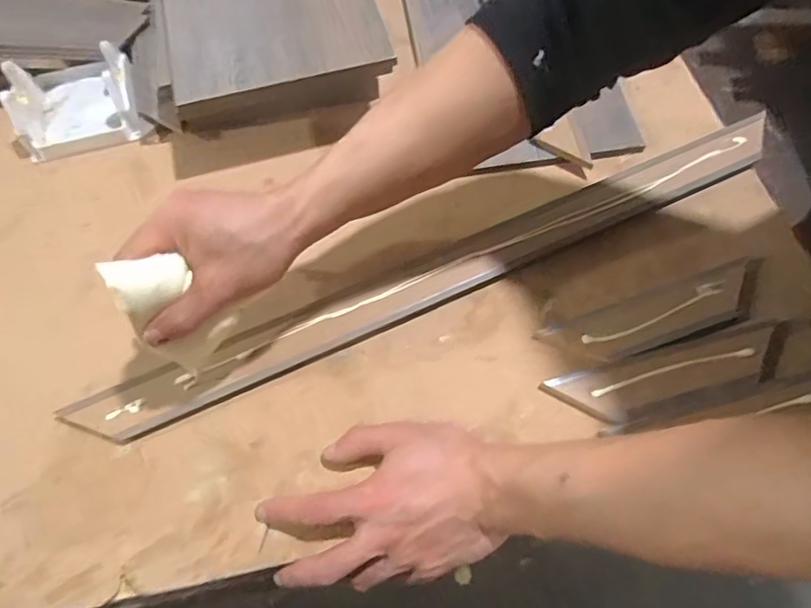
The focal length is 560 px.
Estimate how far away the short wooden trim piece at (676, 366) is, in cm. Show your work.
Edge pixels: (540, 390), (783, 323)
Physical span ≈ 19.1 cm
Span in the image = sqrt((783 - 540)^2 + (390 - 323)^2) = 252 px
Depth = focal length * physical span / span in the image = 560 * 19.1 / 252 = 42.4 cm
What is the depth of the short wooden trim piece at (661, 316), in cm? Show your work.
Edge pixels: (534, 338), (761, 260)
Physical span ≈ 19.2 cm
Span in the image = sqrt((761 - 534)^2 + (338 - 260)^2) = 240 px
Depth = focal length * physical span / span in the image = 560 * 19.2 / 240 = 44.8 cm
